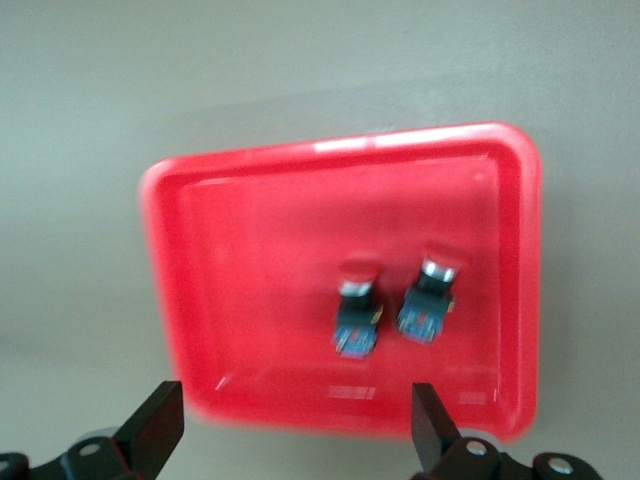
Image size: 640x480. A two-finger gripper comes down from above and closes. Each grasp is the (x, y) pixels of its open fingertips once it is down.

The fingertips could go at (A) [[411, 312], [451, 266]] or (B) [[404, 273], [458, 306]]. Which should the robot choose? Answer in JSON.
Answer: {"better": "B", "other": "finger_hits_object"}

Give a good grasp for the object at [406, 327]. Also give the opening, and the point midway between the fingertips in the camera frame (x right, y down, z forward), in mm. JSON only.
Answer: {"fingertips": [[398, 278], [458, 310]], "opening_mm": 56, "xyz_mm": [89, 43, 327]}

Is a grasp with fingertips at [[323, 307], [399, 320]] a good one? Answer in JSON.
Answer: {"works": false, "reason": "blocked"}

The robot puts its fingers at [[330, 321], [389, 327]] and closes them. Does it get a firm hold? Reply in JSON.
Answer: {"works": true}

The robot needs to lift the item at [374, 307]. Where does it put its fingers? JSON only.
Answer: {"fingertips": [[333, 312], [389, 317]]}

